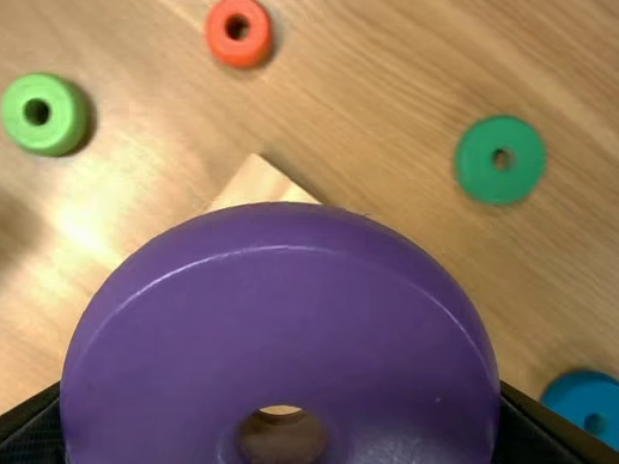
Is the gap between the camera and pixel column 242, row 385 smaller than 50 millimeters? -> no
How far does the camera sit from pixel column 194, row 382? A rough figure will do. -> 70 millimeters
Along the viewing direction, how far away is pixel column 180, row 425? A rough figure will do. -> 72 millimeters
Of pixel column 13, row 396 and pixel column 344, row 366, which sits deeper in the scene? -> pixel column 13, row 396
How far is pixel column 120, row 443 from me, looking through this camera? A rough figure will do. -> 73 millimeters
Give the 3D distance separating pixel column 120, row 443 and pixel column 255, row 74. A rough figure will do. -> 277 millimeters
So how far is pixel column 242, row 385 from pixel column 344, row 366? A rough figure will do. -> 16 millimeters
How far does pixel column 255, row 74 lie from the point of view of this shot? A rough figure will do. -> 312 millimeters
